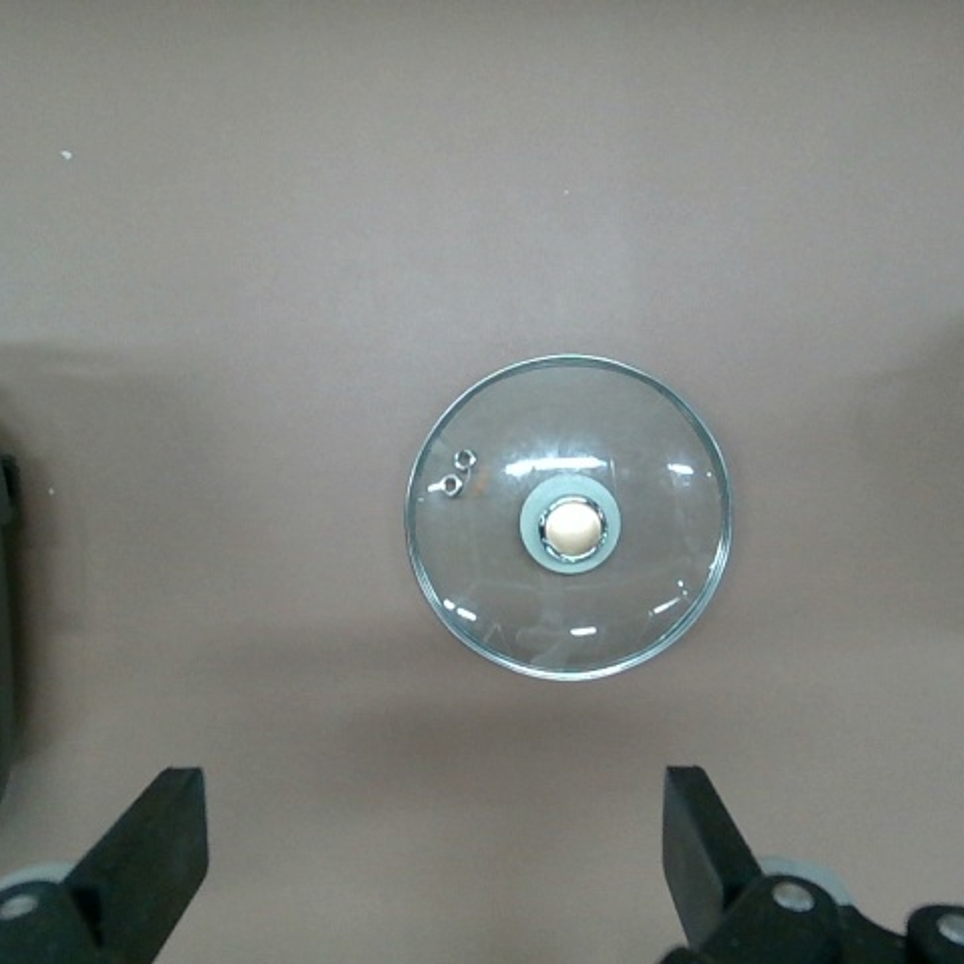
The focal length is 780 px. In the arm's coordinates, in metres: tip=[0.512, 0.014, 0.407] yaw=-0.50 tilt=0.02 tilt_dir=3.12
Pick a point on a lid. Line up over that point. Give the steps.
Lid: pixel (480, 563)
Going straight down, the gripper lands at: (483, 520)
Offset right in the image: about -0.003 m
Offset up in the image: about -0.031 m
Image right, in the arm's axes = (cos(yaw), sin(yaw)) = (cos(-0.50), sin(-0.50)) = (0.878, -0.479)
Image up, in the arm's axes = (-sin(yaw), cos(yaw)) = (0.479, 0.878)
Move = offset right * image right + offset up * image up = -0.003 * (0.878, -0.479) + (-0.031) * (0.479, 0.878) = (-0.017, -0.026) m
Target = tip + move = (0.512, 0.014) + (-0.017, -0.026) = (0.495, -0.012) m
Distance to move = sqrt((-0.017)^2 + (-0.026)^2) = 0.031 m
Lined up before moving (within 0.02 m)? 0.031 >= 0.02, so no
